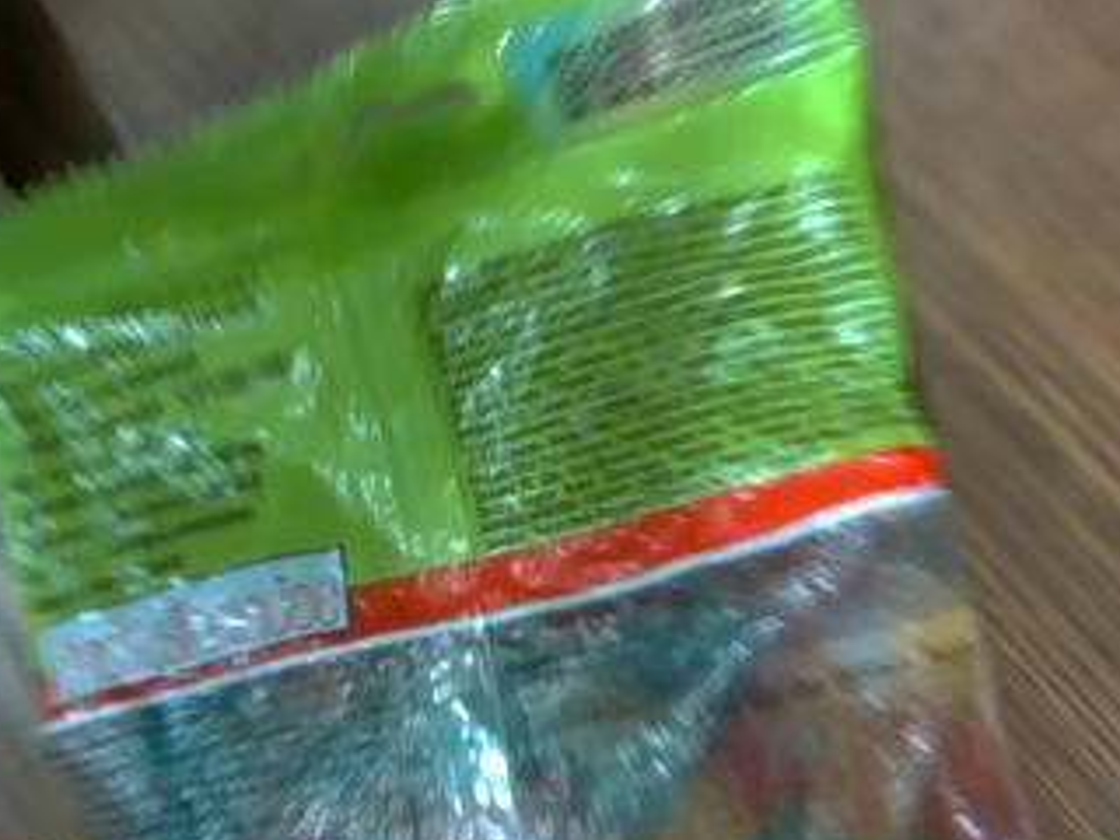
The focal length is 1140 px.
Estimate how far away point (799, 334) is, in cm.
14.7
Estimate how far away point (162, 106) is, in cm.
18.8
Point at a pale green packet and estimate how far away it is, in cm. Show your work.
Pixel: (463, 460)
Endpoints: (47, 731), (935, 475)
Size in pixels = sqrt((935 - 47)^2 + (731 - 475)^2) = 924 px
True size ≈ 13.2 cm
Distance from the camera = focal length * true size / size in pixels = 1140 * 13.2 / 924 = 16.3 cm
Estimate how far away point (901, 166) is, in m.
0.16
